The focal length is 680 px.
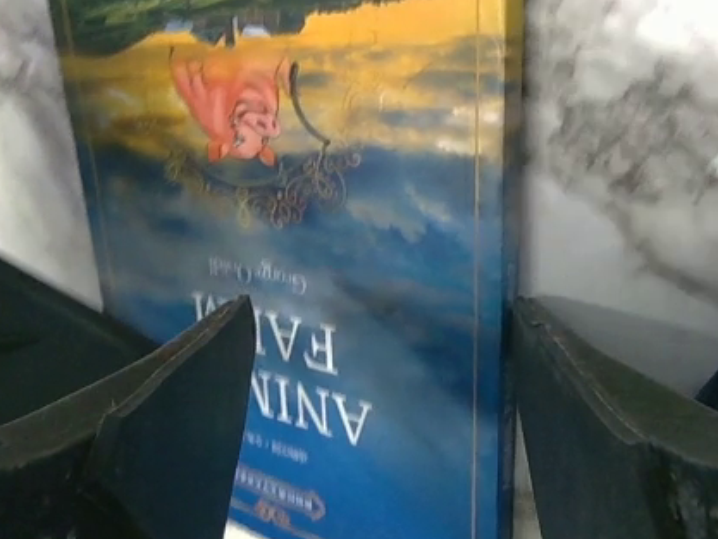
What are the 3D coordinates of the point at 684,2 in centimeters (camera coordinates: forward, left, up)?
(11.4, -5.9, 4.8)

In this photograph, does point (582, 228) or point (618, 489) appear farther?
point (582, 228)

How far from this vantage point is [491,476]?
15.8 cm

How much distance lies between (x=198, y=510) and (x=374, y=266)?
6.9cm

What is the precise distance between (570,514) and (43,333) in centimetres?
11.5

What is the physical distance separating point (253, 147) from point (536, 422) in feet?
0.324

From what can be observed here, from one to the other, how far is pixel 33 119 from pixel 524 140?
0.187m

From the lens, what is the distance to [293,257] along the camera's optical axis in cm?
17.3

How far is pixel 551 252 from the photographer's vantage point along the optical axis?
0.469 ft

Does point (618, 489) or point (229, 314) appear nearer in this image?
point (618, 489)

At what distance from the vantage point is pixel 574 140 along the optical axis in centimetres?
13.3

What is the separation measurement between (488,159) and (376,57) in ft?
0.109

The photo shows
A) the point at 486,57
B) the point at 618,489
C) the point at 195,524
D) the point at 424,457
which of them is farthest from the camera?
the point at 424,457

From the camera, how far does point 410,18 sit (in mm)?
136

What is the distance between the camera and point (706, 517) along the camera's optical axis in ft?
0.164

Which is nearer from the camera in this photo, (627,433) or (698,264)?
(627,433)

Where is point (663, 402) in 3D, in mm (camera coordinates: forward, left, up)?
(85, -39, -17)

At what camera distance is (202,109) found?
0.177 m

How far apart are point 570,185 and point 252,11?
0.085 meters

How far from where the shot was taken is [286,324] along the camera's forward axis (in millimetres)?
181

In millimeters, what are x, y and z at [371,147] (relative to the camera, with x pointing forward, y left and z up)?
(150, -3, 27)

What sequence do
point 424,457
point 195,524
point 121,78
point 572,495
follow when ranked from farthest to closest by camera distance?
point 121,78 → point 424,457 → point 195,524 → point 572,495

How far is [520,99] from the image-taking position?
13.6 cm
